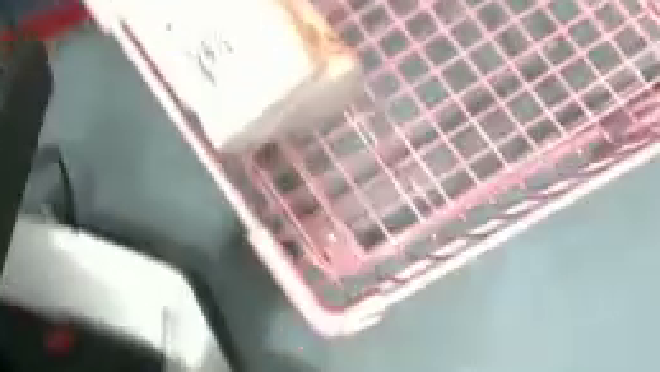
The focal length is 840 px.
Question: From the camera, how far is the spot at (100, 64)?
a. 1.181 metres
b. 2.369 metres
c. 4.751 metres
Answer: a.

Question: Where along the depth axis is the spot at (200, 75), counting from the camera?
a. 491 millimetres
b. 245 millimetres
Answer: a.

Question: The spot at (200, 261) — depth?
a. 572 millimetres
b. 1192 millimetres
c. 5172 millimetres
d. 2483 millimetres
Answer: b.

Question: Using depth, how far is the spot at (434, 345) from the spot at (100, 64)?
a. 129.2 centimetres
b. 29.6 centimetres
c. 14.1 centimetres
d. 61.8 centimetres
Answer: d.

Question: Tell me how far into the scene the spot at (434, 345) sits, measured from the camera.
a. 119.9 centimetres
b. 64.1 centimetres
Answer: a.

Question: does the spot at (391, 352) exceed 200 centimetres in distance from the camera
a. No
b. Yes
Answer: a.

